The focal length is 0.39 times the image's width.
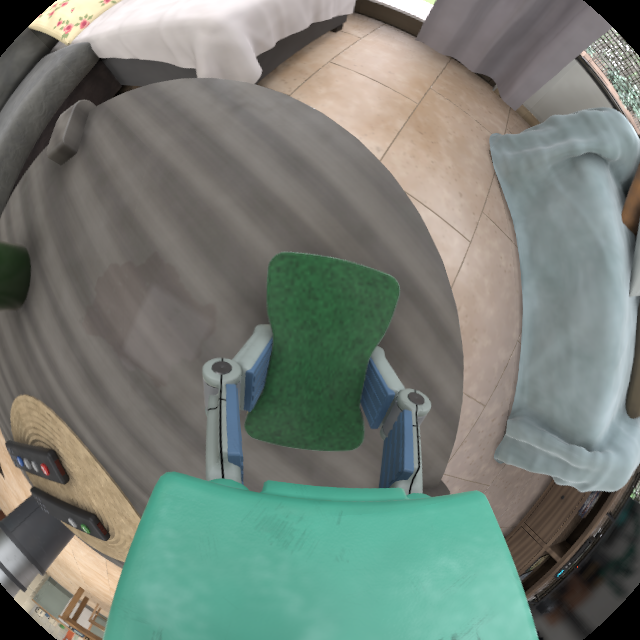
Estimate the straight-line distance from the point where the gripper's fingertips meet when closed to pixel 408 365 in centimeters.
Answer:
8.0

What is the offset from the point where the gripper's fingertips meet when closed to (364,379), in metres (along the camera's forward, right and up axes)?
(-0.009, 0.023, -0.006)

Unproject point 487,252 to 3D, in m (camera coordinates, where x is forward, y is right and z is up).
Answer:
(0.731, 0.598, 0.241)

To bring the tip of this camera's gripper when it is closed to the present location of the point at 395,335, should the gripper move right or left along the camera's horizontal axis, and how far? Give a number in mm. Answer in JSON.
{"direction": "right", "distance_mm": 54}

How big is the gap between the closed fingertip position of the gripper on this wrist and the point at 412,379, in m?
0.09

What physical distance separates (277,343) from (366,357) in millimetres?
42

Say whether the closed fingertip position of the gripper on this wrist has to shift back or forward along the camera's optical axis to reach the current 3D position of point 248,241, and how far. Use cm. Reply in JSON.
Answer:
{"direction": "forward", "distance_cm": 2.9}

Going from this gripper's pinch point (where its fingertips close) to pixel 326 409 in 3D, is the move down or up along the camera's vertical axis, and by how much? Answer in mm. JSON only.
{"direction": "down", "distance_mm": 22}

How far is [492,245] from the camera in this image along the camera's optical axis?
731 millimetres

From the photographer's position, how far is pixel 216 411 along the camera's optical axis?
73 millimetres

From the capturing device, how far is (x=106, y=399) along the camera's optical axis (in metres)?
0.15

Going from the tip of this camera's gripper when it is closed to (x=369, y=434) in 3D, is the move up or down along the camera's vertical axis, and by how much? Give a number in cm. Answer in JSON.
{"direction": "down", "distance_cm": 6.4}

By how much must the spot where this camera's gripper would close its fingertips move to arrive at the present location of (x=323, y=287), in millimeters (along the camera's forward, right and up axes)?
(-13, 3, 37)

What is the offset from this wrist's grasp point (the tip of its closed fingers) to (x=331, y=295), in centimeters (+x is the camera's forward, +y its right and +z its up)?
(-1.2, 0.7, 3.3)

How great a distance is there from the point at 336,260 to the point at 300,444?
93 millimetres

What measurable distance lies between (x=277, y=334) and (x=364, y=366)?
43mm

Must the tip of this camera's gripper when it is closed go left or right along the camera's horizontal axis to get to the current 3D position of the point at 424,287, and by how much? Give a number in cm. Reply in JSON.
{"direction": "right", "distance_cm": 7.6}

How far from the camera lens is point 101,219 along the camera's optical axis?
0.460 ft

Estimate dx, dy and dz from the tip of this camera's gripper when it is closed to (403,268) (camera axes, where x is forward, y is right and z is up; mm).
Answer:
(39, 59, 58)

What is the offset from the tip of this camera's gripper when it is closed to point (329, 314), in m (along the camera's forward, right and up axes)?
(-0.012, 0.006, 0.025)
